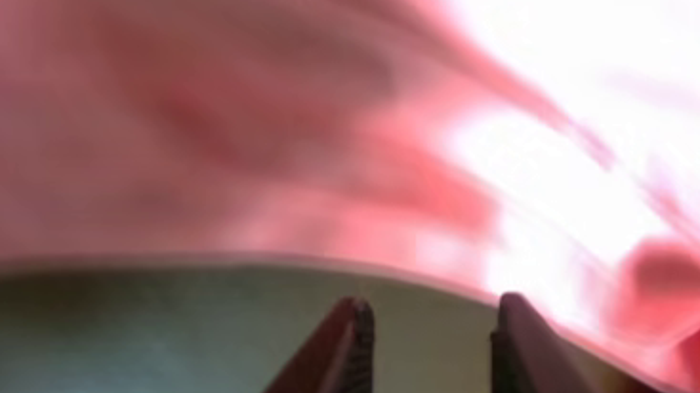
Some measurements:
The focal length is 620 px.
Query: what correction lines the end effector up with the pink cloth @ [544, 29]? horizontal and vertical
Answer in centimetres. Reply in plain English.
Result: 3.4 cm right and 1.6 cm up to line up with the pink cloth.
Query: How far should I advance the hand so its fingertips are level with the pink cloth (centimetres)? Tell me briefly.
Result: The pink cloth is 9.2 cm ahead.
